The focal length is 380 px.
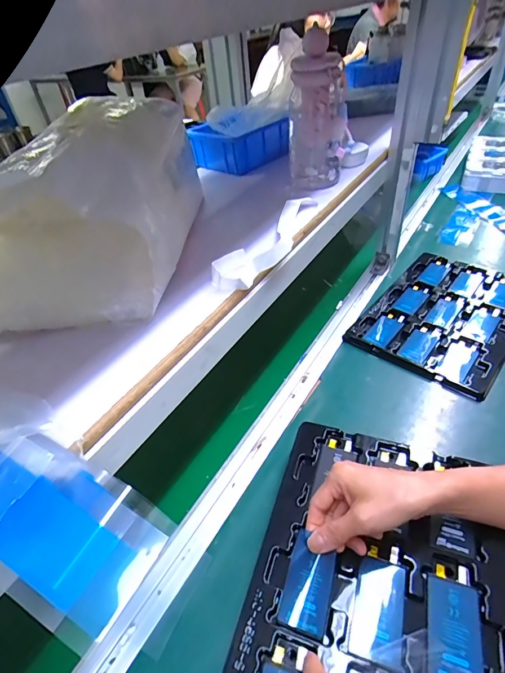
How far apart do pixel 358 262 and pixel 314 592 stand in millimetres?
615

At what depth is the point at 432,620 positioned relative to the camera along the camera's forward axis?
335 millimetres

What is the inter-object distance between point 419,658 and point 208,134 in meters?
0.716

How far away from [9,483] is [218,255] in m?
0.347

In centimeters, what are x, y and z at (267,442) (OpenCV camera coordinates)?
(2.1, 14.9, 53.7)

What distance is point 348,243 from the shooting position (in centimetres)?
89.7

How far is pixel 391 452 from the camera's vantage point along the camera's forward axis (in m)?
0.458

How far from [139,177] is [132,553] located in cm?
31.6

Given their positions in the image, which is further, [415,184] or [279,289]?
[415,184]

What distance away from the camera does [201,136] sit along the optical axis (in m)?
0.651

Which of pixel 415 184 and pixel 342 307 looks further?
pixel 415 184

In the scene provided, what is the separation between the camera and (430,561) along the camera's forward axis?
1.224ft

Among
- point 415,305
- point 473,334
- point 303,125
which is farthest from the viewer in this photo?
point 415,305

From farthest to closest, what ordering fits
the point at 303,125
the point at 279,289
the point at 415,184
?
the point at 415,184, the point at 303,125, the point at 279,289

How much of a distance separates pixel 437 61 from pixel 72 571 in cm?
72.7

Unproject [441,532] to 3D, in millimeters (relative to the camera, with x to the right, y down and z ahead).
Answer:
(193, 201, 392)

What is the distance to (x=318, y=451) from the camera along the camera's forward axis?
0.471 metres

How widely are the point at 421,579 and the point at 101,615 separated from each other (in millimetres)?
294

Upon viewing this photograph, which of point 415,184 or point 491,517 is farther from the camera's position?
point 415,184

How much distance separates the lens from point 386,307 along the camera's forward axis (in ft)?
2.281

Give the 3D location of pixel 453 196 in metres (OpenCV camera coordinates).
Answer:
(0.539, -0.376, 1.026)

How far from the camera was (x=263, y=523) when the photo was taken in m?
0.456

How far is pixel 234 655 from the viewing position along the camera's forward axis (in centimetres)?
32.6
